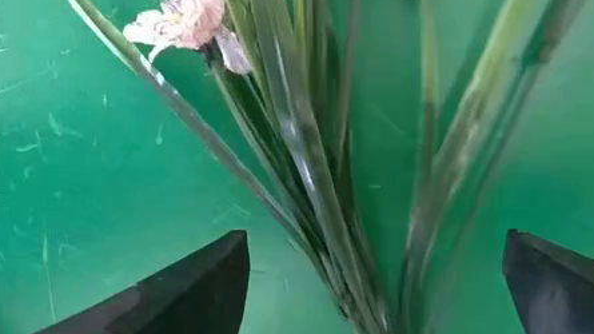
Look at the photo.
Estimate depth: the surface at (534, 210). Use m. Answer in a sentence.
The camera sees the surface at (534, 210) at a depth of 0.119 m.
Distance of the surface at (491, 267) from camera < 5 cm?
Nope
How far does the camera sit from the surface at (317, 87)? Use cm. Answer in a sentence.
From the viewpoint of this photo, the surface at (317, 87) is 12.2 cm away.
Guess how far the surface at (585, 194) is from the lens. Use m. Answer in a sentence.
The distance from the camera to the surface at (585, 194) is 0.116 m.
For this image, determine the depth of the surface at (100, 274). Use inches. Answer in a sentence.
In camera coordinates, the surface at (100, 274) has a depth of 6.0 in.
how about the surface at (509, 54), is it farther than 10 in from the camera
Nope
